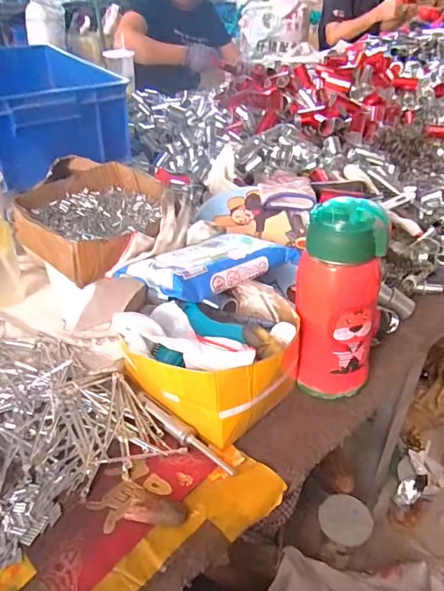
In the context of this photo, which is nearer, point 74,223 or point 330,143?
point 74,223

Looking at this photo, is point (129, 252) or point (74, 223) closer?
point (129, 252)

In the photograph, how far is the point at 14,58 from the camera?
0.970m

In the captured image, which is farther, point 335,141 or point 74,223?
point 335,141

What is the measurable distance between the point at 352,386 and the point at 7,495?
1.139 feet

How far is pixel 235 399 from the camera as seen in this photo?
0.397 m

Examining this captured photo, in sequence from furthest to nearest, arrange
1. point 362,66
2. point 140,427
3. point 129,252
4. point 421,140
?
point 362,66 > point 421,140 > point 129,252 > point 140,427

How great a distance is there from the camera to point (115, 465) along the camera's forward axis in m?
0.413

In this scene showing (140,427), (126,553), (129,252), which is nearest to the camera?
(126,553)

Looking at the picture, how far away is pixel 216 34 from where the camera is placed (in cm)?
184.4

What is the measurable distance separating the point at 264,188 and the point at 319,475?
55.0cm

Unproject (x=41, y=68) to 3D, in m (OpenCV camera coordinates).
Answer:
(-0.411, -0.517, 1.004)

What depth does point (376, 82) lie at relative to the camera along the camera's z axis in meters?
1.163

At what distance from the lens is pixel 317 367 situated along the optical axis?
0.457m

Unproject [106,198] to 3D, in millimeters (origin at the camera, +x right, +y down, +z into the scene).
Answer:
(-163, -137, 623)

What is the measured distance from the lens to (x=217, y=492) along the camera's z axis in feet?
1.282

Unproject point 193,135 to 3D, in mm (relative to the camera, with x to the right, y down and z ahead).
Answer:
(-60, -340, 933)

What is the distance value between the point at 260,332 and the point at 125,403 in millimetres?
162

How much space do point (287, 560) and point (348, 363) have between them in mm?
473

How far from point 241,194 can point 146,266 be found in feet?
0.711

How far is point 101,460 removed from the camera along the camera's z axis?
41.5 centimetres

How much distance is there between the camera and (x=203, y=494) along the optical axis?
1.279ft

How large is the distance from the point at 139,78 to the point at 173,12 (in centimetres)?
36.1
